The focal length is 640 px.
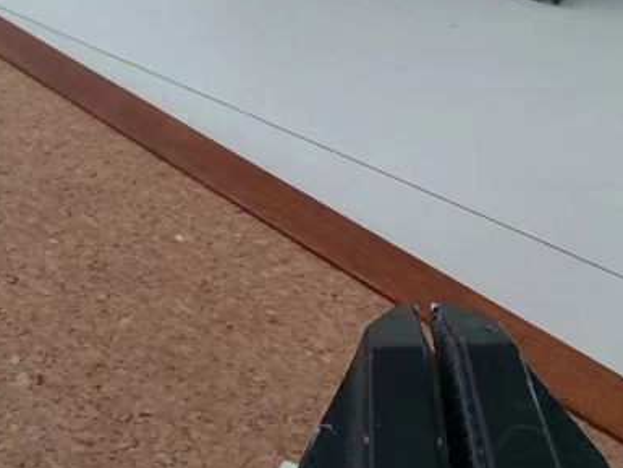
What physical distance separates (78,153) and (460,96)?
162 millimetres

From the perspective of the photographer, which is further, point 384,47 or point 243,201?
point 384,47

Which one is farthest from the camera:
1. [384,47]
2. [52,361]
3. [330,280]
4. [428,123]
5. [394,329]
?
[384,47]

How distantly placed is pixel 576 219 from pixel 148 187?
14.9 centimetres

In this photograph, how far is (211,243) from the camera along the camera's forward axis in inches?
7.38

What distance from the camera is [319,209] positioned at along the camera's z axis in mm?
198

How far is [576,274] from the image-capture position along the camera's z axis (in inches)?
8.05

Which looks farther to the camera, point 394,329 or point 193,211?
point 193,211

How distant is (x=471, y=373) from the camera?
71mm

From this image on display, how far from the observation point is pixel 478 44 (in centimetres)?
32.3

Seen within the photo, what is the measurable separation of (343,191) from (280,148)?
34 mm

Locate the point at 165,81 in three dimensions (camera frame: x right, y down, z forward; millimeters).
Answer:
(-61, -64, 278)

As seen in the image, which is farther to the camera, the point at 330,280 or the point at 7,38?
the point at 7,38

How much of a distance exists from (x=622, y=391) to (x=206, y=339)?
0.105m

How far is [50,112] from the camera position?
23.3 centimetres

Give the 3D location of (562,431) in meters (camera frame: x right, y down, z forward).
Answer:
(0.027, 0.021, 0.065)

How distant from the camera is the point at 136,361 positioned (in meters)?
0.156

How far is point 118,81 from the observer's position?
27.5cm

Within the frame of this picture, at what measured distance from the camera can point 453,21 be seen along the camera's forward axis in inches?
13.38

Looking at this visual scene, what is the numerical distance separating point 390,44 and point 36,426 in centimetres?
24.2

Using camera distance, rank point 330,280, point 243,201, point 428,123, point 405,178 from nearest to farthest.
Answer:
point 330,280, point 243,201, point 405,178, point 428,123

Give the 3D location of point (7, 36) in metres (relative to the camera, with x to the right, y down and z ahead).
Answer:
(-0.121, -0.079, 0.268)

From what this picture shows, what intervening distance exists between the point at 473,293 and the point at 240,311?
0.210 ft
